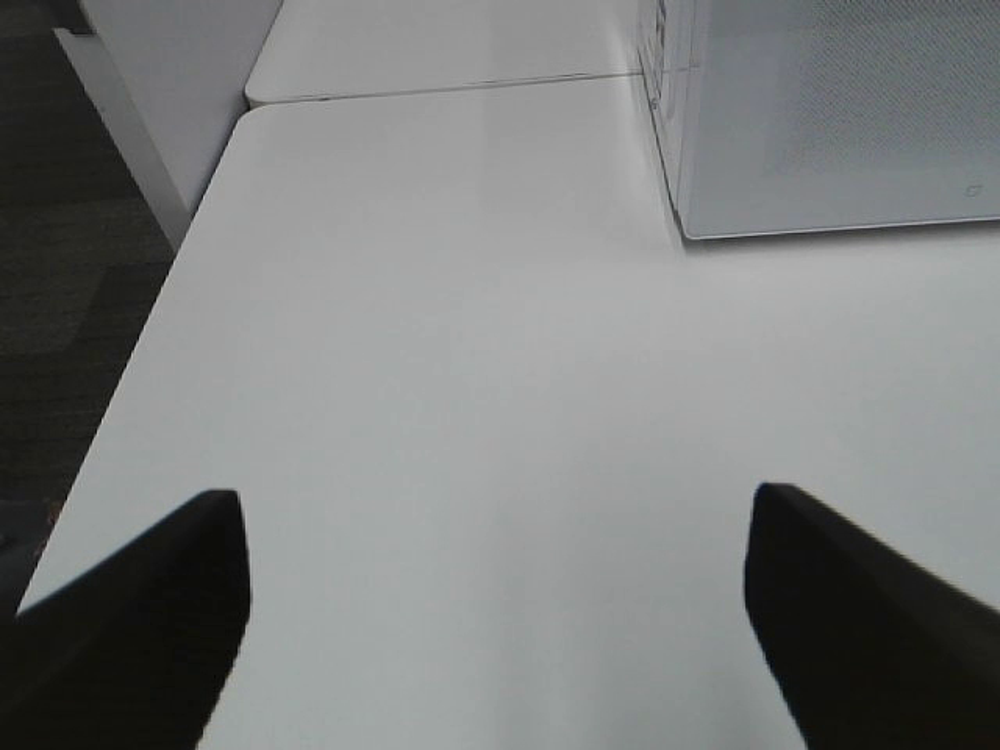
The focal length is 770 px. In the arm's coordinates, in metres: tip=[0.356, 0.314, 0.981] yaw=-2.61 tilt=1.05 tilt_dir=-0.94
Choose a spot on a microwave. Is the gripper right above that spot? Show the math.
Microwave: at (810, 116)
Spot straight below the gripper: below the image
Error right in the image ≈ 0.149 m
Error up in the image ≈ 0.311 m
Image right, in the arm's axes = (cos(yaw), sin(yaw)) = (cos(-2.61), sin(-2.61)) = (-0.862, -0.507)
Image up, in the arm's axes = (-sin(yaw), cos(yaw)) = (0.507, -0.862)
Move = error right * image right + error up * image up = 0.149 * (-0.862, -0.507) + 0.311 * (0.507, -0.862) = (0.029, -0.344) m
Goal = tip + move = (0.356, 0.314) + (0.029, -0.344) = (0.385, -0.030) m
Length of the move = sqrt(0.029^2 + (-0.344)^2) = 0.345 m
Lined up (within 0.02 m)? 0.345 >= 0.02, so no
